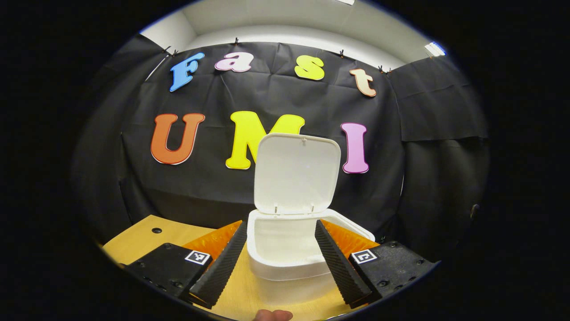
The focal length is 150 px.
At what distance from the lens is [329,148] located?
28.3 centimetres

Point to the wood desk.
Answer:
(133, 234)

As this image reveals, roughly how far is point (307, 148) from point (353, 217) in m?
0.597

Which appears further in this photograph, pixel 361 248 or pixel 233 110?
pixel 233 110

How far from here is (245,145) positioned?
594 mm

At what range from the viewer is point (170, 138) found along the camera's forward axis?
0.506 metres

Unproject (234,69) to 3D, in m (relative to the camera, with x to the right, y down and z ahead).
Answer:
(-0.253, -0.555, 0.565)

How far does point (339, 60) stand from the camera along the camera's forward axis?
689 mm

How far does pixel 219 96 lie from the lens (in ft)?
1.843

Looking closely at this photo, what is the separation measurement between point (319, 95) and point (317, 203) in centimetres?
63.6

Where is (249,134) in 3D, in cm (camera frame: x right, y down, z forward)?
(-14.6, -14.1, 59.8)

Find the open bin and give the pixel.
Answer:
(291, 263)

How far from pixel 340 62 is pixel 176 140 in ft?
3.734

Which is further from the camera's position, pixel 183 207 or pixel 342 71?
pixel 342 71

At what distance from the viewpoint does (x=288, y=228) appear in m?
0.292

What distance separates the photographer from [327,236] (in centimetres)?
10.4

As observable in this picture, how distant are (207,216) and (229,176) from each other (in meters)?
0.243

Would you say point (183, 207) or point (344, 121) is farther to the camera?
point (344, 121)

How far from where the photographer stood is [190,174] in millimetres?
529
